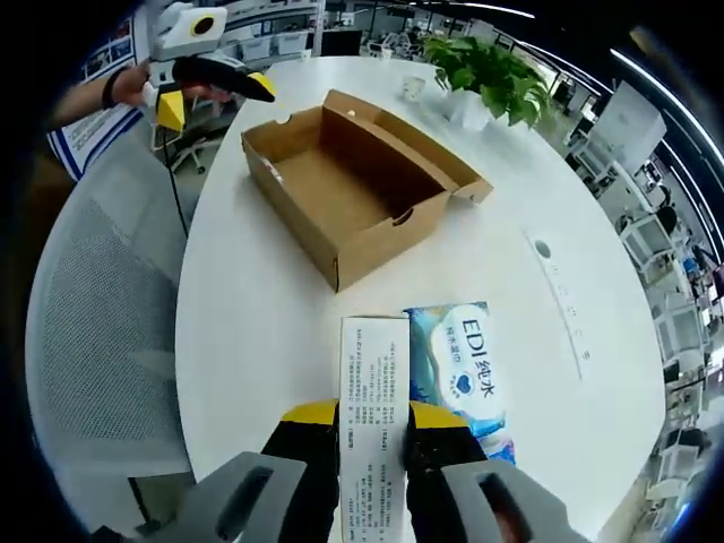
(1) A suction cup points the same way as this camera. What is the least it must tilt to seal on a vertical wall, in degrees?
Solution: About 60 degrees
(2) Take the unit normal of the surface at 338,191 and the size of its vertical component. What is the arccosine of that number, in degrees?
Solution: About 0 degrees
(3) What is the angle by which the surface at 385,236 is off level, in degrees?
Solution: About 90 degrees
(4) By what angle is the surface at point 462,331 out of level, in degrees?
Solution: About 6 degrees
